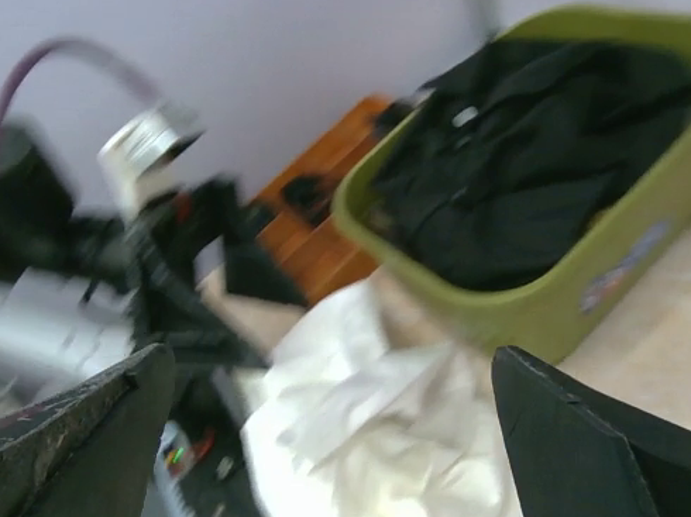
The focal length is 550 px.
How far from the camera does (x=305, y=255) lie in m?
0.766

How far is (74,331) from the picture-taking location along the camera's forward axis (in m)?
0.596

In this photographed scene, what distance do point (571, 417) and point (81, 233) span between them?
0.375 meters

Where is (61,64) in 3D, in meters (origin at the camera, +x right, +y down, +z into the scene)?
(-0.364, -0.249, 0.710)

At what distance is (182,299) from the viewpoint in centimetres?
34.8

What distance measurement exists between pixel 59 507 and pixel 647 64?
618mm

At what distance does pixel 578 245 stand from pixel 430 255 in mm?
128

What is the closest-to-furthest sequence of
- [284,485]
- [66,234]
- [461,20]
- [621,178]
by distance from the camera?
[66,234] < [621,178] < [284,485] < [461,20]

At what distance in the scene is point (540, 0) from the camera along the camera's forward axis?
895 millimetres

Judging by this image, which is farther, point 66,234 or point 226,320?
point 66,234

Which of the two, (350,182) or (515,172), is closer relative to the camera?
(515,172)

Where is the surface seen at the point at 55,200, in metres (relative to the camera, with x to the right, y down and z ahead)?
(-0.195, -0.039, 0.371)

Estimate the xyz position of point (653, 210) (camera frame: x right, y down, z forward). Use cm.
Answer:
(27.4, -4.3, 48.7)

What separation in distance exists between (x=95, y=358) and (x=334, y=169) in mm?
432

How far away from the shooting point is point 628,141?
0.507m

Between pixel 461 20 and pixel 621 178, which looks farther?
pixel 461 20

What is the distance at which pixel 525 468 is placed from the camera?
12.1 centimetres

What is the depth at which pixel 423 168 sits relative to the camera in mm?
558

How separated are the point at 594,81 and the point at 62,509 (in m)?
0.567

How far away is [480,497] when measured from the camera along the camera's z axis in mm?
462

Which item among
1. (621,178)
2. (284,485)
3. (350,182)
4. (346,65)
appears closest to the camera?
(621,178)

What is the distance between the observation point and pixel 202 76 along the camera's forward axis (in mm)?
810

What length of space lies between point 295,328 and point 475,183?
287mm
